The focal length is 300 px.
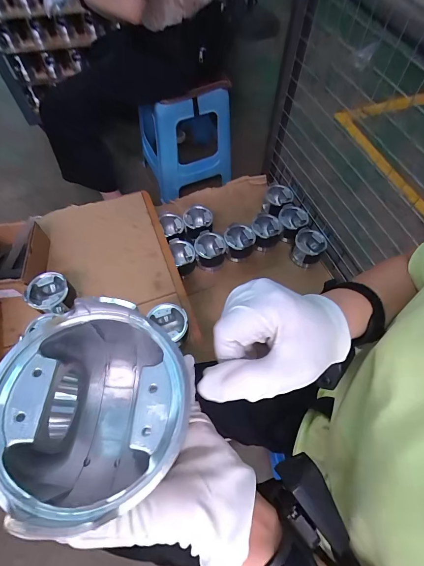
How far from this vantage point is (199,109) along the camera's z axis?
1.068 m

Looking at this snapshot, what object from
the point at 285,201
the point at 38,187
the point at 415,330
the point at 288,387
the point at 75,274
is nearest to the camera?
the point at 288,387

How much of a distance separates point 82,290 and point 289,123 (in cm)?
80.8

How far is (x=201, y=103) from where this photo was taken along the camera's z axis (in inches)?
41.46

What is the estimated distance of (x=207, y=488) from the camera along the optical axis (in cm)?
20.2

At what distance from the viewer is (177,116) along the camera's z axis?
1.017m

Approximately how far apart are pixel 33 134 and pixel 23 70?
0.273 meters

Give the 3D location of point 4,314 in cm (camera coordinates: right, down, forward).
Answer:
(-54.0, 8.1, 78.2)

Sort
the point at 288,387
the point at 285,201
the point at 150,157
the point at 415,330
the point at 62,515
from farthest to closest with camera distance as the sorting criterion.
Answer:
the point at 150,157
the point at 285,201
the point at 415,330
the point at 288,387
the point at 62,515

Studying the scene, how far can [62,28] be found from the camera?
1.163 meters

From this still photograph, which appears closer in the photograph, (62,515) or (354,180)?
(62,515)

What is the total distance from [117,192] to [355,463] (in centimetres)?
118.5

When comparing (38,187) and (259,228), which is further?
(38,187)

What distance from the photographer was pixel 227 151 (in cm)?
127.9

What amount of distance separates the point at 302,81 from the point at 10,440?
1.016 meters

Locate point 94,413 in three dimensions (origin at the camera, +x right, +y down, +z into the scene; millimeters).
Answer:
(-77, 85, 197)

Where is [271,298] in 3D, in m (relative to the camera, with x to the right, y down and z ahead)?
(0.041, 0.010, 0.209)

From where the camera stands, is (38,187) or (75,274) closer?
(75,274)

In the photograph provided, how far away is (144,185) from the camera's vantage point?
141.7 centimetres

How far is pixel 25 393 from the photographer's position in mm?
149

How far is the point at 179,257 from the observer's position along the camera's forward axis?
3.123 ft

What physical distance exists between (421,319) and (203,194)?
1.006 meters

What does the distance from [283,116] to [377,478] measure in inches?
38.57
